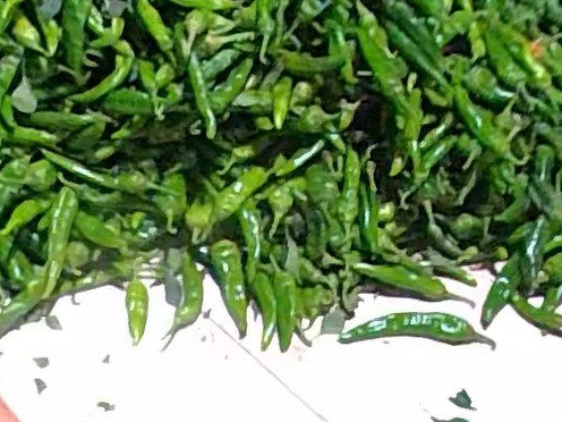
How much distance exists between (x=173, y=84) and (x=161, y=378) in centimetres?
34.1

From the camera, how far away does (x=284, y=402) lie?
2.631 ft

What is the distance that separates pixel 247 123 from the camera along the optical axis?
35.18 inches

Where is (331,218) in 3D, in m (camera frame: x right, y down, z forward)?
(0.059, 0.009, 0.874)

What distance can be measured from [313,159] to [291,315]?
18.9 centimetres

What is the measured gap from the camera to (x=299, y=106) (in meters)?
0.868

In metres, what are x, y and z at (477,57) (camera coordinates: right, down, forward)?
(0.243, -0.190, 0.932)

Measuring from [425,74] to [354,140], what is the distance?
0.112 m

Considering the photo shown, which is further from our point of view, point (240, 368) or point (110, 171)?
point (110, 171)

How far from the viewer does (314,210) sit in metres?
0.872

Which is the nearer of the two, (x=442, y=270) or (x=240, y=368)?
(x=240, y=368)

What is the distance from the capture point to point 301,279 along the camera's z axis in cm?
90.6

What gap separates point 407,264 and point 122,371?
36.4cm

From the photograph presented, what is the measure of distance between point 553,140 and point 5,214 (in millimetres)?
685

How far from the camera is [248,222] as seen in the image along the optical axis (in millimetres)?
894

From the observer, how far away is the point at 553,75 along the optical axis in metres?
0.880

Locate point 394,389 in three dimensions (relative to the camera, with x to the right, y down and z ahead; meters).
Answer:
(0.124, 0.195, 0.816)

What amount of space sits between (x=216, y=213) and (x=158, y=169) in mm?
115

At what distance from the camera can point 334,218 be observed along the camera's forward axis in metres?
0.877

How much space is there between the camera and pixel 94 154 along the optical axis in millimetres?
945
